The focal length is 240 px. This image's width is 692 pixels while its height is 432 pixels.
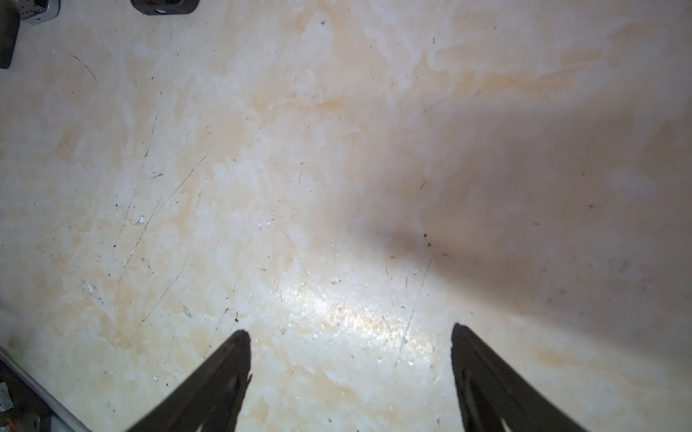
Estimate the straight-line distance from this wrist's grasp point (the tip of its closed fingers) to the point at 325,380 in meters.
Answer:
0.094

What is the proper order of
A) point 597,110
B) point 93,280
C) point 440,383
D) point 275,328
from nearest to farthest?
1. point 597,110
2. point 440,383
3. point 275,328
4. point 93,280

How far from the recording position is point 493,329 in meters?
0.129

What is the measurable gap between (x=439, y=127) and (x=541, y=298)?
3.82 inches

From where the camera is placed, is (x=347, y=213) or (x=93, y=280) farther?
(x=93, y=280)

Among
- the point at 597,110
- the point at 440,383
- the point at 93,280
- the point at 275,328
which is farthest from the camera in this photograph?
the point at 93,280

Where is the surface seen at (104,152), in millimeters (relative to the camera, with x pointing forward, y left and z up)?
(244, 248, 55)

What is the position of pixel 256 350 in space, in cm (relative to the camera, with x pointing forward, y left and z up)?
(18.6, 7.3, -10.1)

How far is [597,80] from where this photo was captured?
0.362ft

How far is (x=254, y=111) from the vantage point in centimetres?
17.7

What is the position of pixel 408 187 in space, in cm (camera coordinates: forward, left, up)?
(14.1, -3.4, 1.3)

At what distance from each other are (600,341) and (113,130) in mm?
394

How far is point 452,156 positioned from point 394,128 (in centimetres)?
3.6

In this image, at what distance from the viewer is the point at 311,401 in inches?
6.73

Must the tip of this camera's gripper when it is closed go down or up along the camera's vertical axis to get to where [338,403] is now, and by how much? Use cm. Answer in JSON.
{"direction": "down", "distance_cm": 7.2}

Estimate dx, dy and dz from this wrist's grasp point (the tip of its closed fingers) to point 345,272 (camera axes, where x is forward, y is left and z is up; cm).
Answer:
(6.3, 0.2, 1.3)

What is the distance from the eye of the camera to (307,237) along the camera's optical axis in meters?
0.166

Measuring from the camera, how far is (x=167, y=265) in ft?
0.713

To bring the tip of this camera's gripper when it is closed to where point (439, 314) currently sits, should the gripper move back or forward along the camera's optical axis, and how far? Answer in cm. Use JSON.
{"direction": "forward", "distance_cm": 4.4}

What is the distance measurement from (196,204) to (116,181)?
11.0cm

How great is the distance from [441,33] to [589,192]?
0.105m

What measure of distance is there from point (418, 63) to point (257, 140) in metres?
0.118

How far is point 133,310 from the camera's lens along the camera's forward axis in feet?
0.779

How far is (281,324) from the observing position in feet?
0.580

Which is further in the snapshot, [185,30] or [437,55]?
[185,30]

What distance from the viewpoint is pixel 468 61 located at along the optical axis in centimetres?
12.8
